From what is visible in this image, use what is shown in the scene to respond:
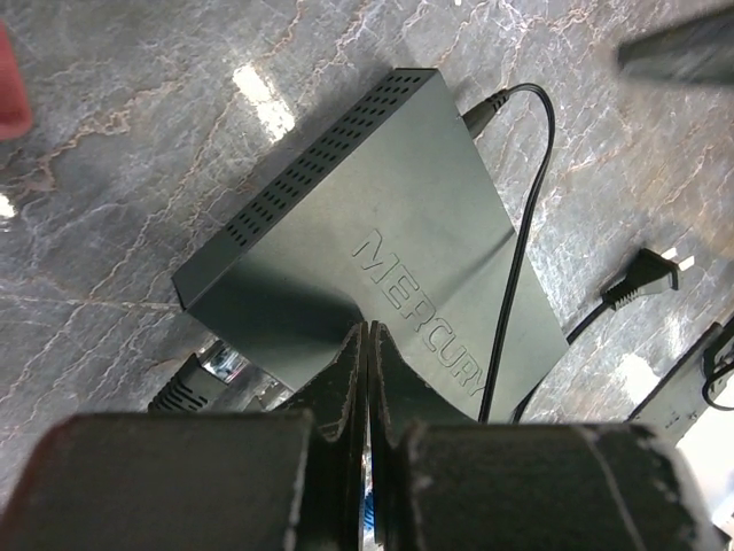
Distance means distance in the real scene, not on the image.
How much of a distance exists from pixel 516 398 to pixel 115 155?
195mm

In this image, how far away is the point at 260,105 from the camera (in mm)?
133

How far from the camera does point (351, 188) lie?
0.428 feet

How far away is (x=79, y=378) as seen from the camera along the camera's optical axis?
136mm

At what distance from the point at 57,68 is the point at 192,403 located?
0.097 metres

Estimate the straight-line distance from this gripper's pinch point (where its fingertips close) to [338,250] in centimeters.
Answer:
3.1

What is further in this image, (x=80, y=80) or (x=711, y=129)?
(x=711, y=129)

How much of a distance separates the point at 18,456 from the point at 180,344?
56 millimetres

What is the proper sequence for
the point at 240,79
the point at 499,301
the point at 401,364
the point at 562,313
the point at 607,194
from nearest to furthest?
the point at 401,364 → the point at 240,79 → the point at 499,301 → the point at 607,194 → the point at 562,313

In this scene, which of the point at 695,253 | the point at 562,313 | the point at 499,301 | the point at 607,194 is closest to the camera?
the point at 499,301

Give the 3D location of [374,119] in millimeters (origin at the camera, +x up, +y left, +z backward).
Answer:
(46, 0, -131)

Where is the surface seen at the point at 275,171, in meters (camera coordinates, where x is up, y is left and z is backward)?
(0.034, 0.031, -0.143)

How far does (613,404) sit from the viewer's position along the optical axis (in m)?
0.345

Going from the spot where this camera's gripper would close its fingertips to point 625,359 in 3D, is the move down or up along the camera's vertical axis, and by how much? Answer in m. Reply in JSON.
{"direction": "down", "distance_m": 0.042}

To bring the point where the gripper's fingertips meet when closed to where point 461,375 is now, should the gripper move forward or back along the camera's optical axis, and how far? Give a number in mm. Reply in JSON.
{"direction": "forward", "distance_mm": 42}

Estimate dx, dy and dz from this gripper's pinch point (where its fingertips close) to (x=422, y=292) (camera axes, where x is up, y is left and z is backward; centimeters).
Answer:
(1.3, -1.9, -1.2)

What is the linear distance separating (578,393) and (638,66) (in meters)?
0.257

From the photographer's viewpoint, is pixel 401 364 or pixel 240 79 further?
pixel 240 79

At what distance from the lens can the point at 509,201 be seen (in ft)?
0.664

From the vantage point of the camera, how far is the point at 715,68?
0.288 ft

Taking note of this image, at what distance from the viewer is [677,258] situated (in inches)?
12.12

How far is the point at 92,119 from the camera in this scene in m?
0.114

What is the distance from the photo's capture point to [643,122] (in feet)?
0.757

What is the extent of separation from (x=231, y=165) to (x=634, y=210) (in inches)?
9.04

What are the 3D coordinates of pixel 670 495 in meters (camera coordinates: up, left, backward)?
(-0.015, -0.020, -0.030)

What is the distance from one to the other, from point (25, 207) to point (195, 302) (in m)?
0.049

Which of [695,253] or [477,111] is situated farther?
[695,253]
